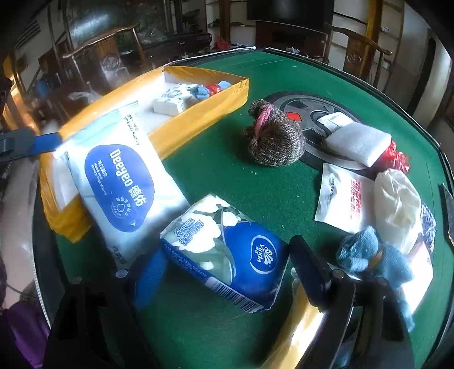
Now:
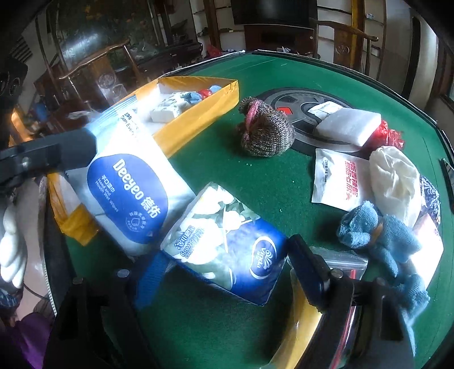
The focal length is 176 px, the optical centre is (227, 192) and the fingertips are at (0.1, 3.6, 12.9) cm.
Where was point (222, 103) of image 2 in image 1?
[230, 101]
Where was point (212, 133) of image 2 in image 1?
[217, 132]
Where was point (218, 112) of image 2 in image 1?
[226, 110]
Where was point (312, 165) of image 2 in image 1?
[318, 180]
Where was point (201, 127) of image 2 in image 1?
[207, 124]
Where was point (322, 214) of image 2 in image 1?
[324, 234]
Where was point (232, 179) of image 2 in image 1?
[234, 187]
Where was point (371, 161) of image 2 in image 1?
[377, 183]
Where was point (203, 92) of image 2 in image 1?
[211, 87]
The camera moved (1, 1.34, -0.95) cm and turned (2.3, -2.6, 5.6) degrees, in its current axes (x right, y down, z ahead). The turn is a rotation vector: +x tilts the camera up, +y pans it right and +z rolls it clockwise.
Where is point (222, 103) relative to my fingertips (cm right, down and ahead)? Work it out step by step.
Same point in image 1: (230, 101)
Lens distortion: too large to triangulate
Estimated depth ~ 23.3 cm
Right of the camera ~ -0.9 cm
Down from the camera ~ -13.1 cm
From the fingertips = (right, down, depth) - fingertips = (-0.9, -13.1, 23.3) - (0.1, 3.6, 12.9) = (-1.0, -16.7, 10.4) cm
Would the fingertips close on that exact spot? no
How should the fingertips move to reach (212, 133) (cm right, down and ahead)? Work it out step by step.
Same point in image 1: (217, 132)
Lens distortion: small
Corrected for the turn = (217, 132) rotated by (-2.3, 2.6, -5.6) degrees = (220, 141)
Shift in x = 220 - 212 = 8 px, too small to triangulate
Estimated depth ~ 22.3 cm
Right of the camera ~ -2.1 cm
Down from the camera ~ -7.8 cm
From the fingertips = (right, down, depth) - fingertips = (-2.1, -7.8, 22.3) - (0.1, 3.6, 12.9) = (-2.2, -11.4, 9.4) cm
Would the fingertips close on that exact spot? no
